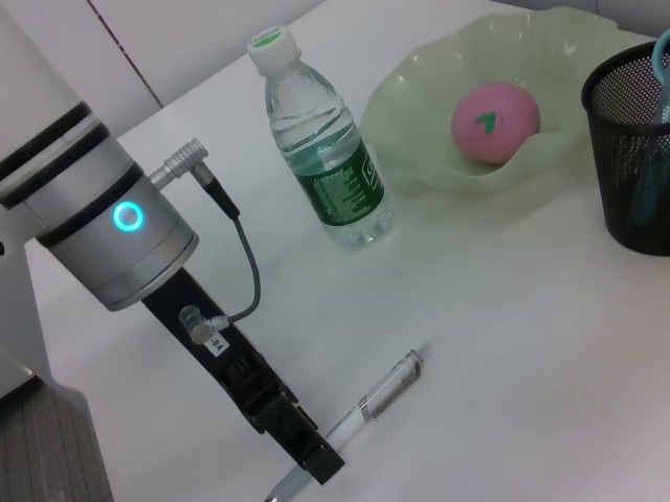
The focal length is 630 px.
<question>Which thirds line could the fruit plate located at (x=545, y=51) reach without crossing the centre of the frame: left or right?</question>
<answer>right</answer>
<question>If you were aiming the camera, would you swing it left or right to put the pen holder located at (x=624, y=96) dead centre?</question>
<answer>right</answer>
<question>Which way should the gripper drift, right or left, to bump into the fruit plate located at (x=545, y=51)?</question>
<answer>right</answer>
